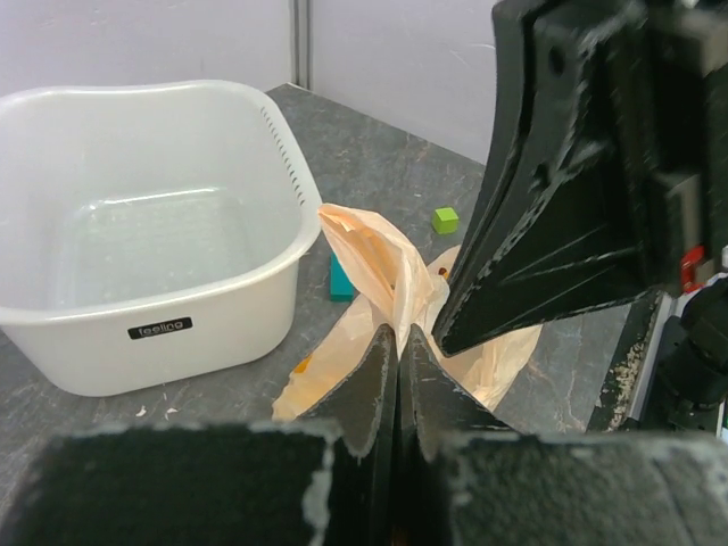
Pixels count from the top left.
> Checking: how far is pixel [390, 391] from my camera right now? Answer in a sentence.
The range from the camera to pixel [390, 391] is 3.7 inches.
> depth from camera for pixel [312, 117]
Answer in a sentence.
In camera coordinates, pixel [312, 117] has a depth of 33.5 inches.
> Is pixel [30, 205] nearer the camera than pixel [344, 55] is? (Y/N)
Y
